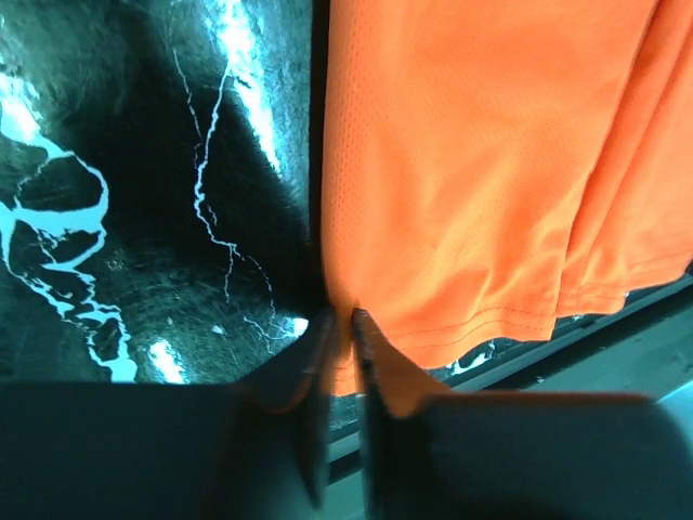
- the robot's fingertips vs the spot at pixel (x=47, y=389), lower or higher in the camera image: Higher.
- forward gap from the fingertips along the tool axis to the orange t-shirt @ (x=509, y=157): 3.9 cm.
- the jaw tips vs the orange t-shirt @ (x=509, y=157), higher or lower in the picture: Lower.
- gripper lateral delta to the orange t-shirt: Right by 5.7 cm.
